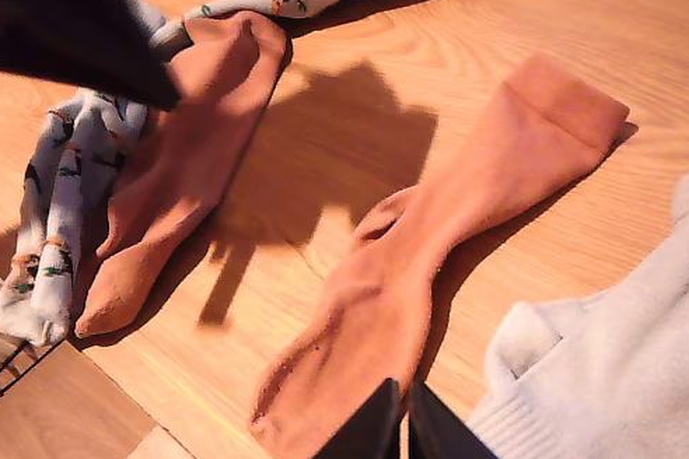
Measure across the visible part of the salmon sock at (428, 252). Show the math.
Physical span ≈ 24.1 cm
Endpoints: (263, 445), (578, 78)
Span in the image = √((578 - 263)² + (445 - 78)²) = 484 px
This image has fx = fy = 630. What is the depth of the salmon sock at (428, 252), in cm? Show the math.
Distance = focal length · physical span / span in the image = 630 · 24.1 / 484 = 31.4 cm
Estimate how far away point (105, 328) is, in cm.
33.6
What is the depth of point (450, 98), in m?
0.392
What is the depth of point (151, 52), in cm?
26.7
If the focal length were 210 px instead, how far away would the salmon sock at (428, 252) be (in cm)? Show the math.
Distance = focal length · physical span / span in the image = 210 · 24.1 / 484 = 10.5 cm
